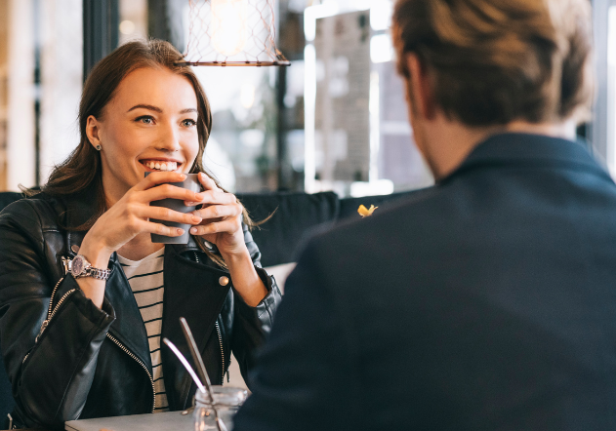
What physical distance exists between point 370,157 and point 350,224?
3.48 meters

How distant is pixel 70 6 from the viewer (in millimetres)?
3809

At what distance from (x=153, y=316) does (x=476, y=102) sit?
1.09 meters

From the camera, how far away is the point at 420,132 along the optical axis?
2.74 feet

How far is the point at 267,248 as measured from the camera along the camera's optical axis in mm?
2566

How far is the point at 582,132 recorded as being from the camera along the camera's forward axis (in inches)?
150

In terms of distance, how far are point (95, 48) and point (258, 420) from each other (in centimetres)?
253

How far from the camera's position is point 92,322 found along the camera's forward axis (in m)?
1.40

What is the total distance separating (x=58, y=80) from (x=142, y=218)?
2.57 meters

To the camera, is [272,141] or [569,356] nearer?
[569,356]

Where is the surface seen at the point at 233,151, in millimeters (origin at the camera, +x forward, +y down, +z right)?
(3831, -260, -302)

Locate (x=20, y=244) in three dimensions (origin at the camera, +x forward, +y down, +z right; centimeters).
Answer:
(160, 5, -49)

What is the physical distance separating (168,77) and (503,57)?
1.11m

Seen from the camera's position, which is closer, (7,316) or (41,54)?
(7,316)

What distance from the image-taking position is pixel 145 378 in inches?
63.2

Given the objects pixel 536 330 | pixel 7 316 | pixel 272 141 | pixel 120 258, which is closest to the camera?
pixel 536 330

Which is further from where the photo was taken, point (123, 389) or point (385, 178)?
point (385, 178)

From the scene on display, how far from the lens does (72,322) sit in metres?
1.40

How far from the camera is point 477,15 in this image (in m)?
0.75

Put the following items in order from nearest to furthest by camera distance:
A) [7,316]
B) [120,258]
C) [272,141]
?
[7,316] → [120,258] → [272,141]

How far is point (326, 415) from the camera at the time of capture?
0.69 meters

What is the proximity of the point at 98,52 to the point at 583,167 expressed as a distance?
8.17ft

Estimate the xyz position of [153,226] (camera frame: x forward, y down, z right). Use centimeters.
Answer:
(144, 2, -24)
